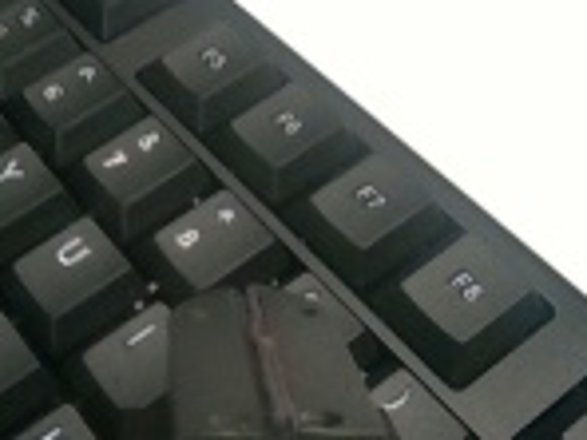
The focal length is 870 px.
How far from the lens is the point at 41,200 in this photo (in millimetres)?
130

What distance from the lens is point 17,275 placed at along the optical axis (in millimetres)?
122

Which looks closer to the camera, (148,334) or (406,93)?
(148,334)

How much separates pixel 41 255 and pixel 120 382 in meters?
0.024

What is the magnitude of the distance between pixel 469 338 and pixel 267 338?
0.039 meters

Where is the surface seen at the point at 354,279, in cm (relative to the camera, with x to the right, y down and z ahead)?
(0.8, 0.9, 12.6)

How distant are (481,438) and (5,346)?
0.065 metres

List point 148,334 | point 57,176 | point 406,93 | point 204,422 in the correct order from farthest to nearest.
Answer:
1. point 406,93
2. point 57,176
3. point 148,334
4. point 204,422

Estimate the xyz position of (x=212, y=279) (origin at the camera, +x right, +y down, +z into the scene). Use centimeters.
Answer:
(-1.2, 0.9, 12.2)

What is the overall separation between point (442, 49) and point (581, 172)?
0.037 m

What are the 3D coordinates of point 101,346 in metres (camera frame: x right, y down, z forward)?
(-0.027, 0.017, 0.116)

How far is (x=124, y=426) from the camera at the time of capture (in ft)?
0.362

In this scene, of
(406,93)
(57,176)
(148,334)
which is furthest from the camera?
(406,93)

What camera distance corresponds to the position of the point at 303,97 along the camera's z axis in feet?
0.469

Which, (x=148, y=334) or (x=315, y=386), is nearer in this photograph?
(x=315, y=386)

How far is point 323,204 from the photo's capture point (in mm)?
130

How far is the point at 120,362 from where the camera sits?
0.115 m

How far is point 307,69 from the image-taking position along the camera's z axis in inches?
5.87

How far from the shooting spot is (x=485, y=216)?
133 millimetres

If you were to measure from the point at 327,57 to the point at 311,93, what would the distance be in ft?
0.123

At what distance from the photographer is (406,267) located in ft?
0.417

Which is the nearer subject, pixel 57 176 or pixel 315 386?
pixel 315 386
